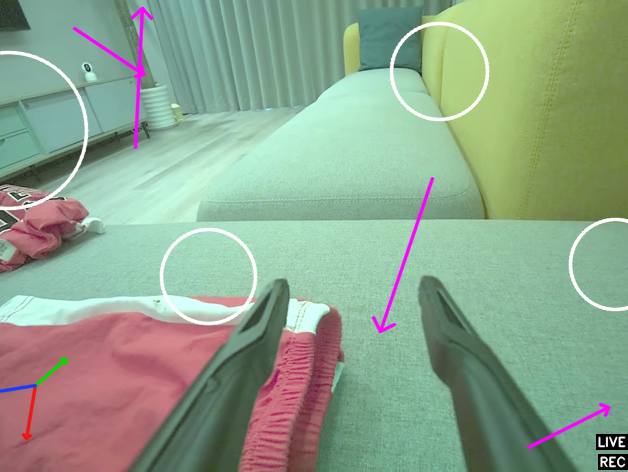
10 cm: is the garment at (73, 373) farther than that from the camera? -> Yes.
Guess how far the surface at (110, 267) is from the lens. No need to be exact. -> 38 cm.
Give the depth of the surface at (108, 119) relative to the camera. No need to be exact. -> 269 cm.
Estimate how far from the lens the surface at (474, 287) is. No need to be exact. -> 26 cm.
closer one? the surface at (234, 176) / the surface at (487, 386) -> The surface at (487, 386).
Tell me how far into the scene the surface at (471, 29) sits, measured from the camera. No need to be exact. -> 80 cm.
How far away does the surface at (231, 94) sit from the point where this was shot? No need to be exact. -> 386 cm.
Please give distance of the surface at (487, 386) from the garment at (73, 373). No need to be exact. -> 25 cm.
